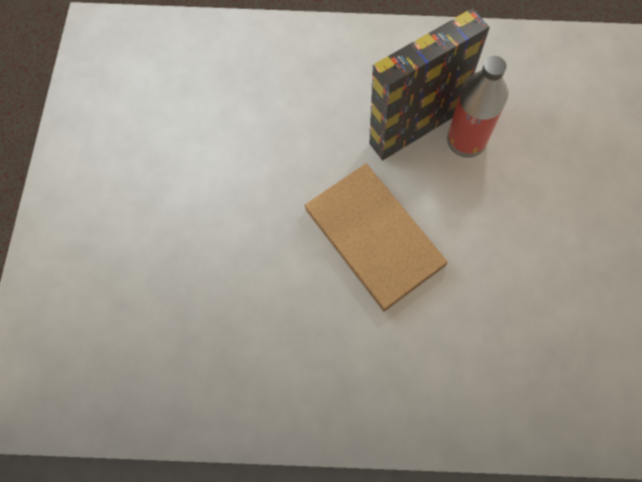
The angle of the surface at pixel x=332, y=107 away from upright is 90 degrees.
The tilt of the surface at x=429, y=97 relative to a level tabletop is 90 degrees.
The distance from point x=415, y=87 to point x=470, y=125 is 0.114 meters.
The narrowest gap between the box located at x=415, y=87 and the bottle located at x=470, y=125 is 0.012 meters.
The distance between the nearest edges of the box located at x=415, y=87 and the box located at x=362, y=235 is 0.030 meters.
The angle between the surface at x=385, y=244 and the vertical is 90 degrees.
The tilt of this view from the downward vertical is 19 degrees.
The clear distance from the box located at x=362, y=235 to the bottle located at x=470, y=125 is 0.134 meters.
